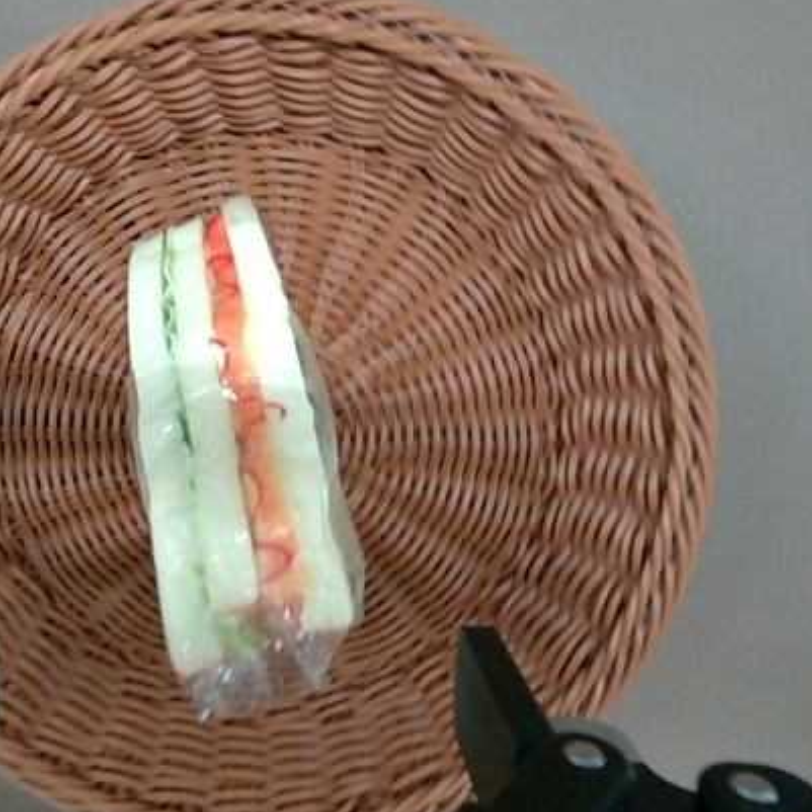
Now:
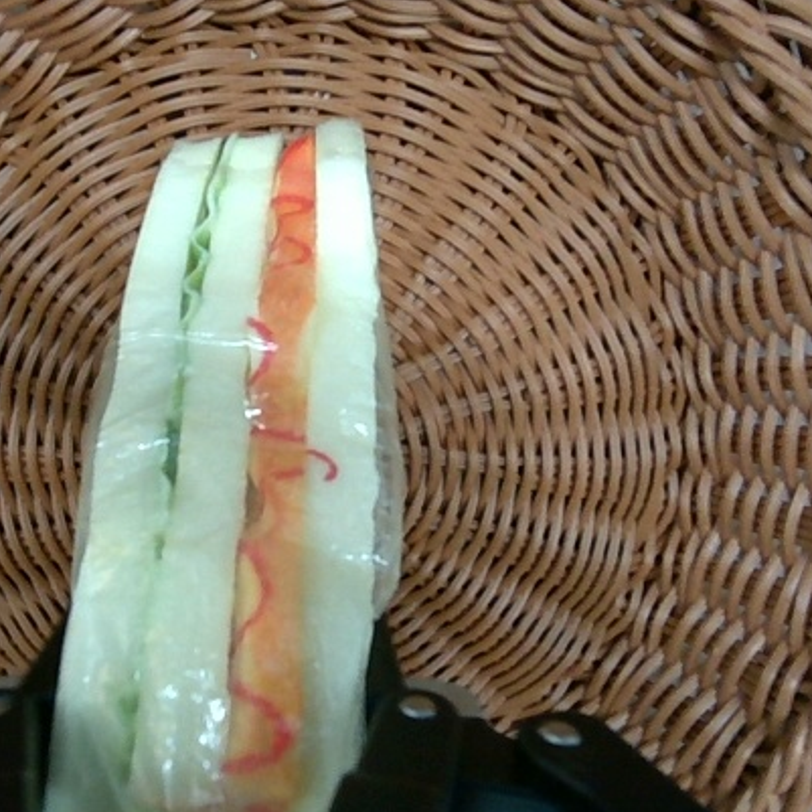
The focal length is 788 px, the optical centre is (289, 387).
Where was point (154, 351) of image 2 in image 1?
[158, 375]
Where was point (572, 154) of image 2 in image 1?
[401, 171]
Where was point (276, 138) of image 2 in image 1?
[199, 221]
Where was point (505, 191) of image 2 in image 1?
[364, 208]
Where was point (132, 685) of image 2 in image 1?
[198, 558]
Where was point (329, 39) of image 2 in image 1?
[216, 145]
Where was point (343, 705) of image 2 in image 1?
[320, 533]
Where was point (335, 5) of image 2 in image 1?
[212, 123]
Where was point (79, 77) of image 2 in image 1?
[59, 219]
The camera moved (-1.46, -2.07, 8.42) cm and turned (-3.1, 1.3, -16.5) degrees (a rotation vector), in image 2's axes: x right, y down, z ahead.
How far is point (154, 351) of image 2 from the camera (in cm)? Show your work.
In image 1: (158, 375)
Lens distortion: small
Corrected for the turn = (158, 375) rotated by (3.1, -1.3, 16.5) degrees = (154, 293)
Shift in y = 293 - 351 = -58 px
Pixels from centre = 293 - 387 = -94 px
Depth = (focal length · move down - pixels from centre · move ahead) / shift = (788 · (-2.07) - (-94) · 8.42) / (-58) = (-1631.16 - (-791.48)) / (-58) = -839.68 / (-58) = 14.5 cm
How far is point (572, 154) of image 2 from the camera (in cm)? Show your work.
In image 1: (401, 171)
Lens distortion: small
Corrected for the turn = (401, 171) rotated by (3.1, -1.3, 16.5) degrees = (448, 165)
Shift in x = 448 - 572 = -124 px
Pixels from centre = 448 - 289 = 159 px
Depth = (focal length · move right - pixels from centre · move ahead) / shift = (788 · (-1.46) - 159 · 8.42) / (-124) = (-1150.48 - 1338.78) / (-124) = -2489.26 / (-124) = 20.1 cm
